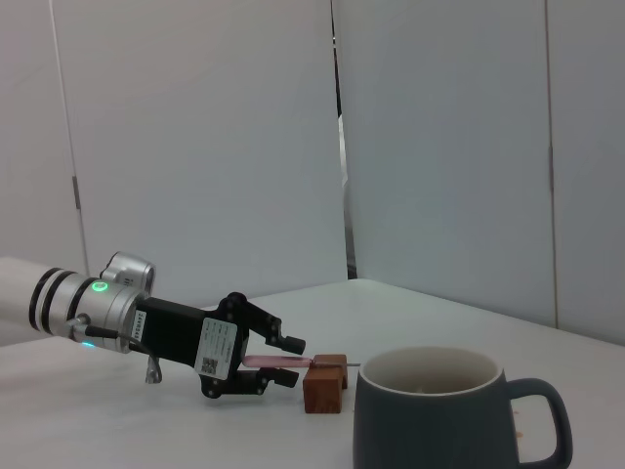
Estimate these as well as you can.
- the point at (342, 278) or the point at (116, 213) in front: The point at (116, 213).
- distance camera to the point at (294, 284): 38.9 inches.
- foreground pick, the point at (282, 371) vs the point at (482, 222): The point at (282, 371).
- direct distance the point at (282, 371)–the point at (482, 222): 14.5 inches.
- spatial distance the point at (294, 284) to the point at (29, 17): 21.3 inches.
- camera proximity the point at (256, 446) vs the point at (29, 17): The point at (256, 446).
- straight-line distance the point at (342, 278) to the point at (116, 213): 15.2 inches.
